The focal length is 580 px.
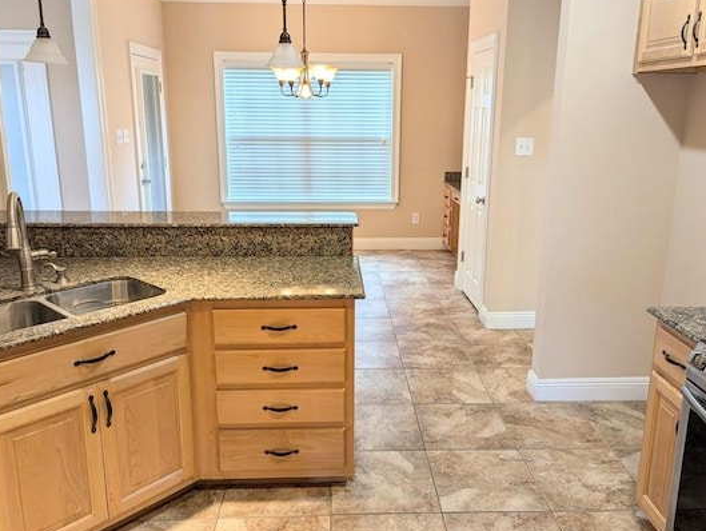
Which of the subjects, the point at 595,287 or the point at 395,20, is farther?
the point at 395,20

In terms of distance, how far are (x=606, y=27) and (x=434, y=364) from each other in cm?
212

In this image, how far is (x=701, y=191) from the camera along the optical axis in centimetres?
271

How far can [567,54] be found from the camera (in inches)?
108

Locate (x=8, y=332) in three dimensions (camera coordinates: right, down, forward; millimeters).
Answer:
(-1147, 224, 1928)

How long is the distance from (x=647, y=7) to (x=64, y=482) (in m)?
3.07

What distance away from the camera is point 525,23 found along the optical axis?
12.3 feet

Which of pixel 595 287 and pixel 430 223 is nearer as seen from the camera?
pixel 595 287

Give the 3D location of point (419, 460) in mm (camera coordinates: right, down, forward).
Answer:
(307, 897, 2671)

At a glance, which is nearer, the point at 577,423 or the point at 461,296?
the point at 577,423

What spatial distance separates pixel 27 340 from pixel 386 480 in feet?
5.06

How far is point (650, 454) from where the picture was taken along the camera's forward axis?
2.14 meters

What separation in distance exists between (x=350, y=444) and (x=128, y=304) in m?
1.06

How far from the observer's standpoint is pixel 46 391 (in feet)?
6.13

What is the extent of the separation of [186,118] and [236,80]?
668 millimetres

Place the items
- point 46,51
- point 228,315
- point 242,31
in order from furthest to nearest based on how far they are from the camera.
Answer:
point 242,31
point 46,51
point 228,315

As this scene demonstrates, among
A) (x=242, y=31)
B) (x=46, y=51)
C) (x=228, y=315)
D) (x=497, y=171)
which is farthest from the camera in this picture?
(x=242, y=31)

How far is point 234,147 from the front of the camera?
6231 mm

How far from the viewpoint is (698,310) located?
204 cm

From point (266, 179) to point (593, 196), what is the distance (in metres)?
4.11

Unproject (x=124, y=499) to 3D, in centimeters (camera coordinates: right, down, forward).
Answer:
(-85, 87, 216)

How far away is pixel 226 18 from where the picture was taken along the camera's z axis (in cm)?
584

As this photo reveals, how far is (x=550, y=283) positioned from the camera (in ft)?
9.93
